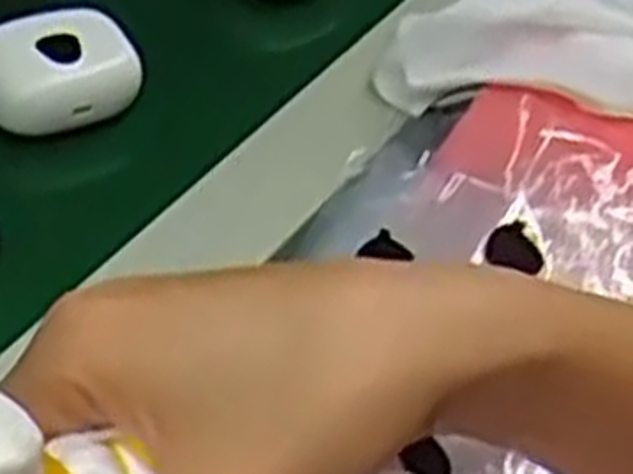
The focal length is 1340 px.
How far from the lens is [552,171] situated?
0.428 m

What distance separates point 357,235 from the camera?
422 millimetres

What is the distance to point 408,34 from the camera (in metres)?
0.505

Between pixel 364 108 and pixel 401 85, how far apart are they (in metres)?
0.017

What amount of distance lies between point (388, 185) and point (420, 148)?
0.021m

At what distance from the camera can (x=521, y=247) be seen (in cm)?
40.8

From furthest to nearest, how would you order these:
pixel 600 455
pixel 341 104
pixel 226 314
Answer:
pixel 341 104
pixel 600 455
pixel 226 314

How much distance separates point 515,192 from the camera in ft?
1.368

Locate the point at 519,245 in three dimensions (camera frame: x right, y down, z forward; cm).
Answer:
(6.0, 0.3, 40.8)

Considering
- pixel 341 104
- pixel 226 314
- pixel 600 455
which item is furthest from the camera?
pixel 341 104

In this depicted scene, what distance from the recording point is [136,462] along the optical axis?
262 mm

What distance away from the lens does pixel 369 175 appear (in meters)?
0.435

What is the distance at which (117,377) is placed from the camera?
25.4 cm

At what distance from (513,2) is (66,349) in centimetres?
30.4

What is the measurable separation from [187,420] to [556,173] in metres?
0.208

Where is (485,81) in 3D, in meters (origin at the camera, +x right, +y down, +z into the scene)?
(0.061, -0.056, 0.495)

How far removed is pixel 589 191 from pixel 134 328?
21.4 centimetres

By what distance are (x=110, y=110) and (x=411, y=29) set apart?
117mm

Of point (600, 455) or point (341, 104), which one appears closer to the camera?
point (600, 455)

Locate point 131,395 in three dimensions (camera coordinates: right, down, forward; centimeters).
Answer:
(-3.5, 3.0, 25.4)

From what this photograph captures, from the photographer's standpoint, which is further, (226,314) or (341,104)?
(341,104)

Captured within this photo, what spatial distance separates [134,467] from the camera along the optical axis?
262 millimetres
